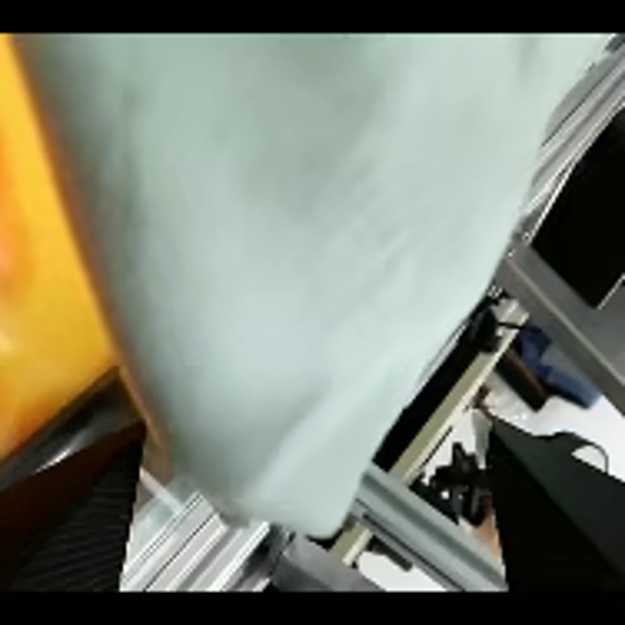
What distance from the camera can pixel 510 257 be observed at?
0.447m

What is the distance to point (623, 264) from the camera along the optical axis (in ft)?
1.903

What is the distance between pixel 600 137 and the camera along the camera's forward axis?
56.8 centimetres

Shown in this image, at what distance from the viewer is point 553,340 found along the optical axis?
429 millimetres

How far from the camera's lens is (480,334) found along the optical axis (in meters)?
0.637

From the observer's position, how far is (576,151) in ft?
1.753

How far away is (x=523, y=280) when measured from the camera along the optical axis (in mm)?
435

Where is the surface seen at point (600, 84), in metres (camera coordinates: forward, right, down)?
(0.574, 0.206, -0.163)

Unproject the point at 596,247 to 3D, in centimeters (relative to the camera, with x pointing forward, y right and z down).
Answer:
(58.9, 20.9, -4.8)

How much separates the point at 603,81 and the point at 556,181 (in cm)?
10.2

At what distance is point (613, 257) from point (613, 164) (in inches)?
2.66

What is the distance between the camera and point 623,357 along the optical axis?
1.398 ft

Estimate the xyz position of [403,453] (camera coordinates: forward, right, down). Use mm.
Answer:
(807, 93, 143)

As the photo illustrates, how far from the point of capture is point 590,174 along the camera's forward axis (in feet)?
1.869
